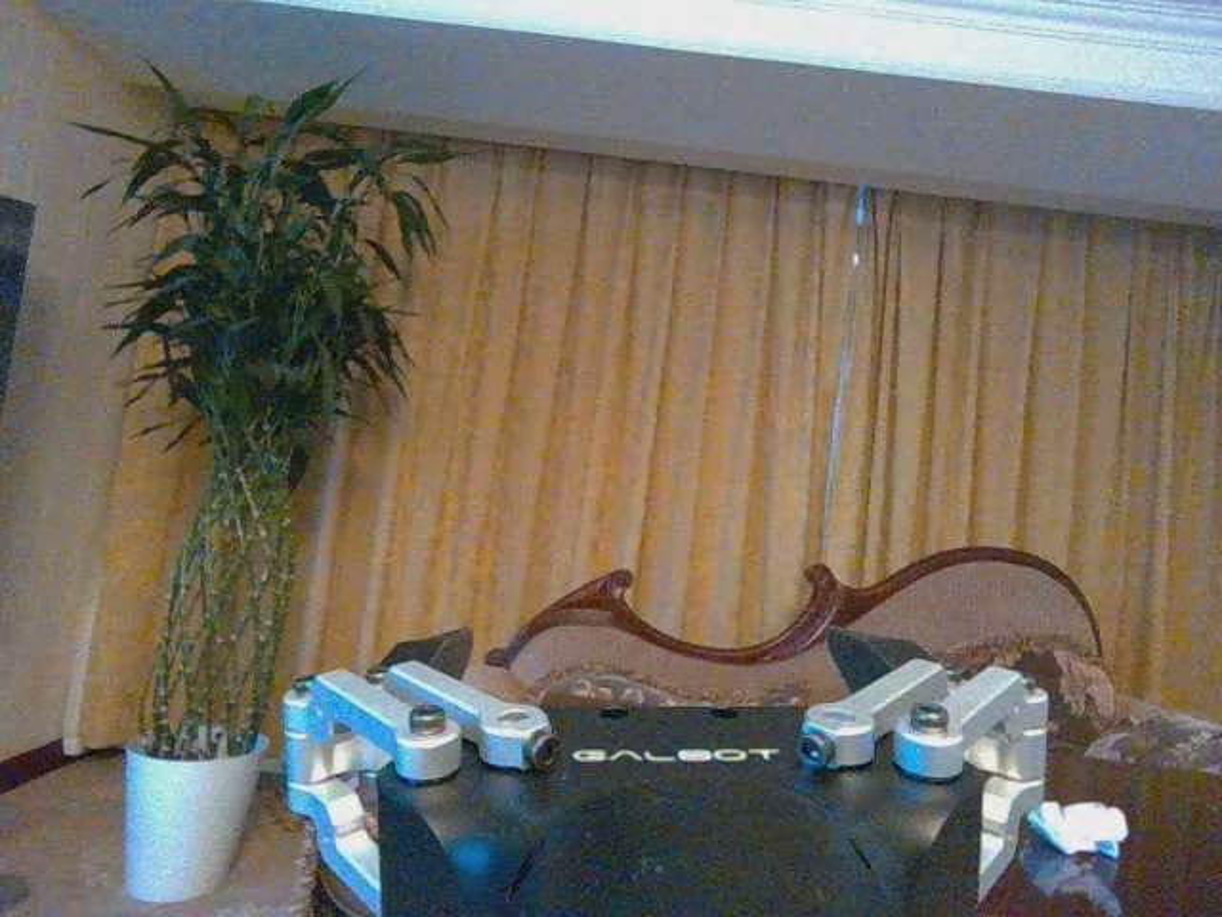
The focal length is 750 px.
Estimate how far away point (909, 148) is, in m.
2.338
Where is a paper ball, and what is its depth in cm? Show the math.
Pixel: (1079, 828)
Opposite edges: (1075, 855), (1079, 802)
Span in pixels = √((1079 - 1075)² + (855 - 802)²) = 53 px
Physical span ≈ 4.0 cm
Depth = focal length · physical span / span in pixels = 750 · 4.0 / 53 = 56.6 cm
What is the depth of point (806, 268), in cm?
267.7
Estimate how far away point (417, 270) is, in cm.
266.2
